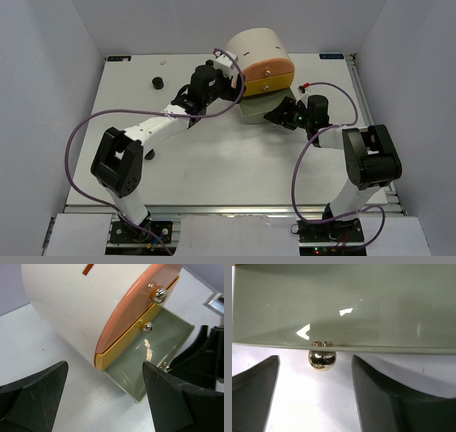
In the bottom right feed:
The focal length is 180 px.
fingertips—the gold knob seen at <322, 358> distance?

12 mm

